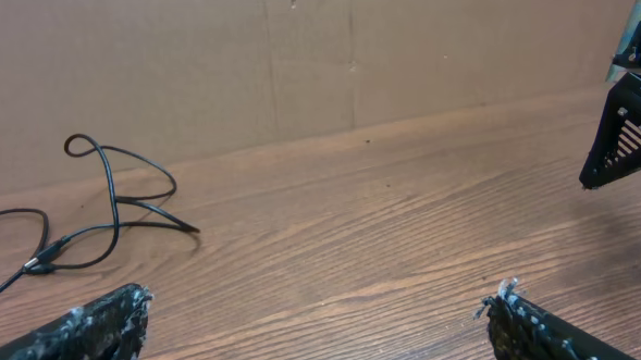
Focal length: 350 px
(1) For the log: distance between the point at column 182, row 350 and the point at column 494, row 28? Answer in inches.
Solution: 29.6 inches
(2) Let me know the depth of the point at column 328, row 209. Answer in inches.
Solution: 17.5 inches
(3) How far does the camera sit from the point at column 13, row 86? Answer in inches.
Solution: 19.1 inches
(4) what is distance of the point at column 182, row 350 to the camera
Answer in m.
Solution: 0.282 metres
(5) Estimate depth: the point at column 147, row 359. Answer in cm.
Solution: 27.7 centimetres
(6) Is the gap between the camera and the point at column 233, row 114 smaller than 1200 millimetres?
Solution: yes
